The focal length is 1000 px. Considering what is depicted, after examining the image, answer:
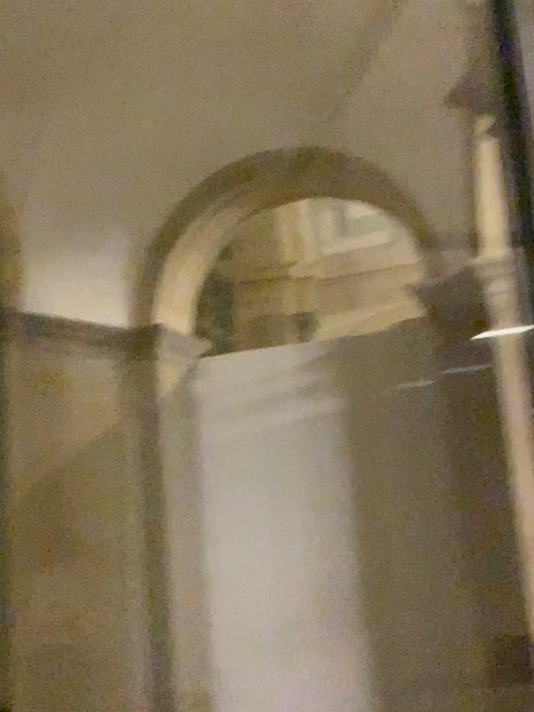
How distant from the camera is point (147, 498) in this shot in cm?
175

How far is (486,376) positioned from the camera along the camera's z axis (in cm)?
186

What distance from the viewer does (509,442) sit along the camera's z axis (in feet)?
6.00

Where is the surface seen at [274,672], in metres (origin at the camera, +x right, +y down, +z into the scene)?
(0.01, 0.54, 1.71)

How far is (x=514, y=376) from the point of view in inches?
74.2

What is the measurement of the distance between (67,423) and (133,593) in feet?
1.04

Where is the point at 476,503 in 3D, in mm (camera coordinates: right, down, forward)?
(377, 265, 1814)

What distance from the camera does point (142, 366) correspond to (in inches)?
69.8

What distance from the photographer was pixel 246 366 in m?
1.82

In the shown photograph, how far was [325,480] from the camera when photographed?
1810 millimetres

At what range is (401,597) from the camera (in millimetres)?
1768

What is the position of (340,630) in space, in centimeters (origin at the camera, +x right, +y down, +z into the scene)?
(13, 48, 176)

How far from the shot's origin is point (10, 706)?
1.64 meters
